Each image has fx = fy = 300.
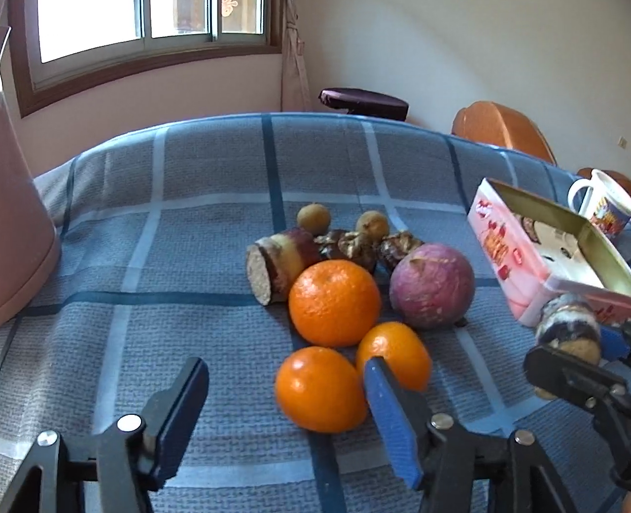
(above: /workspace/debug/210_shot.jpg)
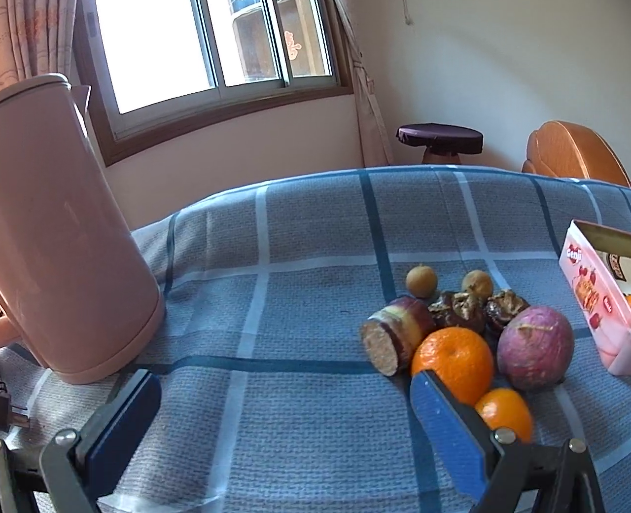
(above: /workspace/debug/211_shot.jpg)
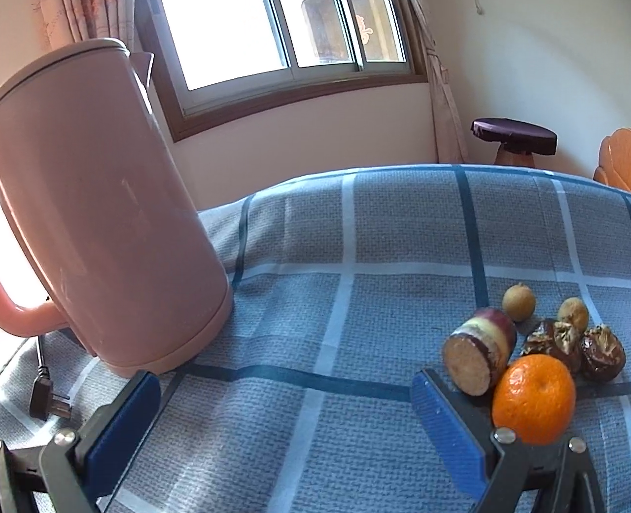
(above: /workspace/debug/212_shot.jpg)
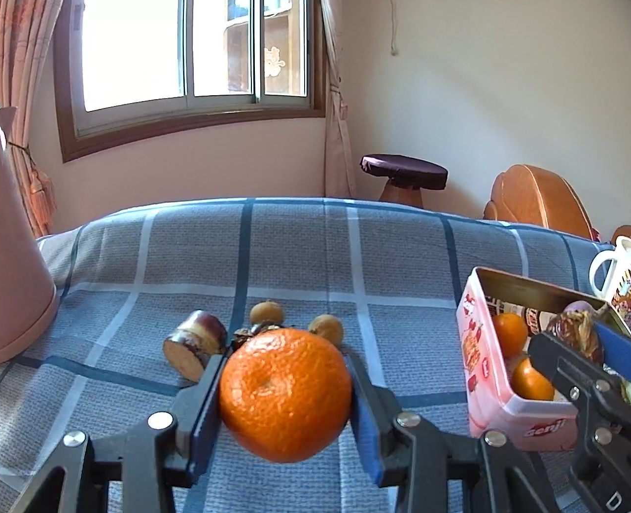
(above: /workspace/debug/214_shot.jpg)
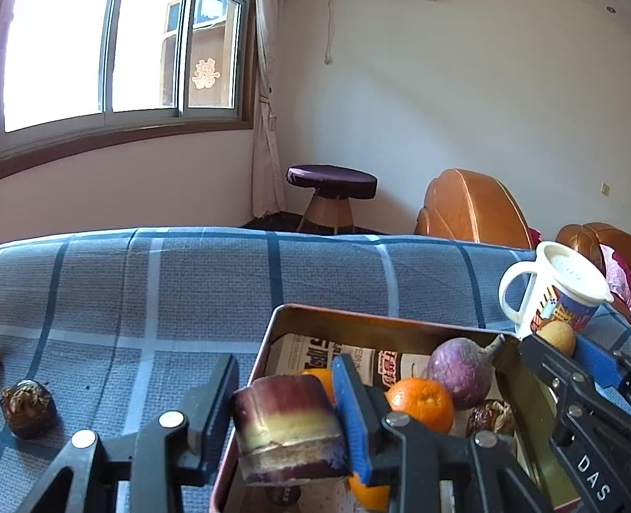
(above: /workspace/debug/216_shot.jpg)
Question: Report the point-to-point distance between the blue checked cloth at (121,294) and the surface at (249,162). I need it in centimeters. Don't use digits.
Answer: Two hundred ten centimetres.

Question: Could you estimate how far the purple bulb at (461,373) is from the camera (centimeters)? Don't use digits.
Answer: Seventeen centimetres.

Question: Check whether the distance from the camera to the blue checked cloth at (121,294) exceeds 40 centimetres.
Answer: Nope.

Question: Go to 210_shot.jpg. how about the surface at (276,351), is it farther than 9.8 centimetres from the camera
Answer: Yep.

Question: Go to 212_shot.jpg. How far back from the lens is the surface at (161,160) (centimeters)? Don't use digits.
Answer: Eighteen centimetres.

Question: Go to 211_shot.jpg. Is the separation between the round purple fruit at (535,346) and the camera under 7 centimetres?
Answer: Nope.

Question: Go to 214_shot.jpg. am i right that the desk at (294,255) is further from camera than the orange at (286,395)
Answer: Yep.

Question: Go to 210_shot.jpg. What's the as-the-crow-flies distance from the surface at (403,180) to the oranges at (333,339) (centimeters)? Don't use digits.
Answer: Twenty-one centimetres.

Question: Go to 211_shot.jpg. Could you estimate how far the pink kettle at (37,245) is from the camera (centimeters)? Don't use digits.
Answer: Fourteen centimetres.

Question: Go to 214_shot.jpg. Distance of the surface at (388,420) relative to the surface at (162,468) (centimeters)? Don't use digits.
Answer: Six centimetres.

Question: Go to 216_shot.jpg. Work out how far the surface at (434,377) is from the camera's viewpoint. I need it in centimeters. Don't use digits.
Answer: Eighteen centimetres.

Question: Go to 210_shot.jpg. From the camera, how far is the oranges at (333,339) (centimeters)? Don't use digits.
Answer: Fourteen centimetres.

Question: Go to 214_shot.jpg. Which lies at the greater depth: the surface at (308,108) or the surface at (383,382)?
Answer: The surface at (308,108).

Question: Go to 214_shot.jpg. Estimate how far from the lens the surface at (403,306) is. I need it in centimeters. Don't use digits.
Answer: Twenty-six centimetres.

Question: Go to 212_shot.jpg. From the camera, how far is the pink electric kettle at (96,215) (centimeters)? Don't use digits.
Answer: Fourteen centimetres.

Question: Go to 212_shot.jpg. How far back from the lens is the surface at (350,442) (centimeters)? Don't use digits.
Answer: Thirteen centimetres.

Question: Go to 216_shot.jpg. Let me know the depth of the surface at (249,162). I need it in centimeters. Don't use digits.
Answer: Two hundred sixteen centimetres.

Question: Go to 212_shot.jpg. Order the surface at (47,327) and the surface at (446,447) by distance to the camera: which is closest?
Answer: The surface at (446,447).

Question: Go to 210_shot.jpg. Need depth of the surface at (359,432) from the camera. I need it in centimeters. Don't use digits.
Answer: Twelve centimetres.

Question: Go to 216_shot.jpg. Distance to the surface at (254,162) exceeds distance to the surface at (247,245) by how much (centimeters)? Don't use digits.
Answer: One hundred ninety-three centimetres.

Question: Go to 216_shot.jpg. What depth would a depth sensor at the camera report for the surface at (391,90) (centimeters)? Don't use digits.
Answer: Two hundred one centimetres.

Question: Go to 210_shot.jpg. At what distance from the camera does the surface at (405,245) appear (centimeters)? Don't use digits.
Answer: Twenty centimetres.

